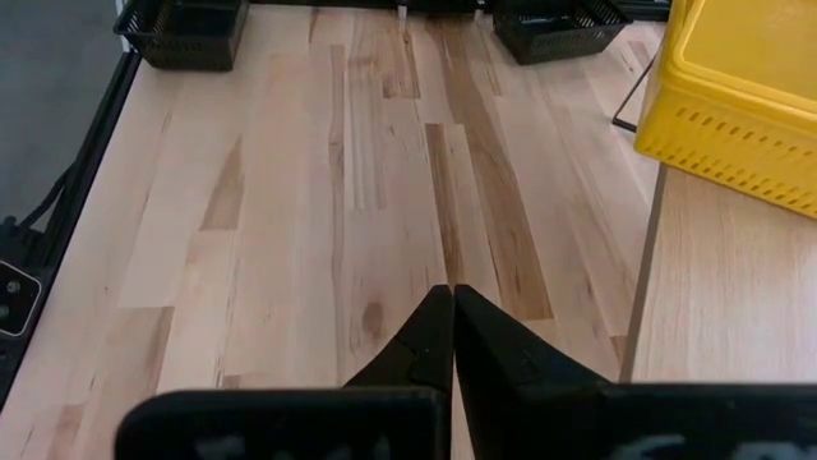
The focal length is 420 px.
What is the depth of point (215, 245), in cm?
36.1
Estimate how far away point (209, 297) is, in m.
0.34
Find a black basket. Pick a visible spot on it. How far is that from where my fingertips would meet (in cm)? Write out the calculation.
Where the fingertips would meet: at (460, 303), depth ≈ 10.9 cm
Black basket: at (529, 32), depth ≈ 50.7 cm
Forward = object depth − fingertip depth = 50.7 − 10.9 = 39.8 cm
Right of the fingertips ≈ 12.2 cm
Down from the fingertips ≈ -26.5 cm
Straight-line distance = √(forward² + right² + down²) = √(39.8² + 12.2² + (-26.5)²) = 49.3 cm
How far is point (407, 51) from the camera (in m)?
0.53
